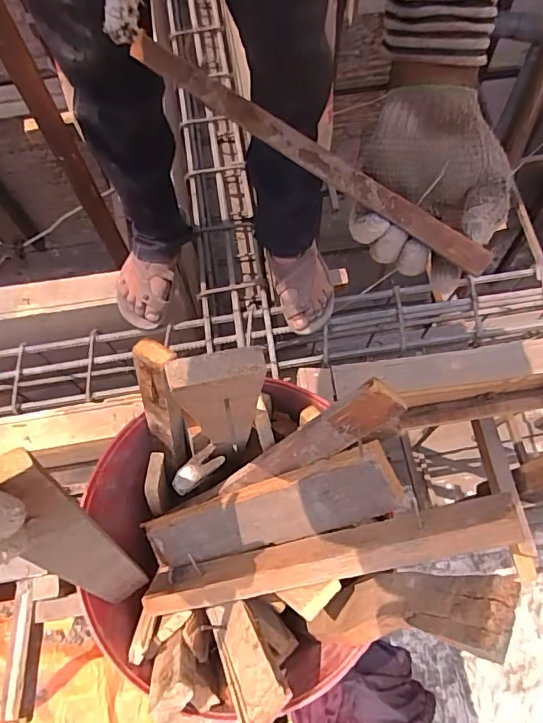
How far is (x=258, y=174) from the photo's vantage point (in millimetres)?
811

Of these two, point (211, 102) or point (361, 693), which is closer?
point (211, 102)

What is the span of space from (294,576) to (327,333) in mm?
607

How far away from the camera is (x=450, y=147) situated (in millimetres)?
372

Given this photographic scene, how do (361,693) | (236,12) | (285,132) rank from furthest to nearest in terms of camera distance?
(361,693) → (236,12) → (285,132)

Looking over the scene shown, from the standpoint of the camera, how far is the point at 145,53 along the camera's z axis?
16.62 inches

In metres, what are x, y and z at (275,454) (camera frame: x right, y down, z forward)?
(0.003, 0.087, 0.467)

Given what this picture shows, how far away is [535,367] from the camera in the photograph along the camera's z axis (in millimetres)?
914

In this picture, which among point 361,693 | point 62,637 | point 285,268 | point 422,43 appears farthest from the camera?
point 62,637

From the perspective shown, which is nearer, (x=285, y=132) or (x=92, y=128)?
(x=285, y=132)

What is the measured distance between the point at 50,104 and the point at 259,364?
1.589 metres

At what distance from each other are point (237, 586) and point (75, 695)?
2029 millimetres

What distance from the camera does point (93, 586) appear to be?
16.06 inches

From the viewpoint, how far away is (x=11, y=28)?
123.9 centimetres

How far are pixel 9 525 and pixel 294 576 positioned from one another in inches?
10.96

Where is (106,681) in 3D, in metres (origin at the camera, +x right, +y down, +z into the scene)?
(-0.654, 1.270, 1.979)

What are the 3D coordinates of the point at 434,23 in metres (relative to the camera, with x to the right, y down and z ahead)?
(0.115, -0.239, 0.353)

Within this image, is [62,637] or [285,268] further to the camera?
[62,637]

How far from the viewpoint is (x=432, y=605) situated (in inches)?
12.62

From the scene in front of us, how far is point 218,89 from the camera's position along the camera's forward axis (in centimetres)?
41.0

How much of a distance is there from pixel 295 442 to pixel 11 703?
1.085 m

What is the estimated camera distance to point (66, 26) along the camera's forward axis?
57.0 cm

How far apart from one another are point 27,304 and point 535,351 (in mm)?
973
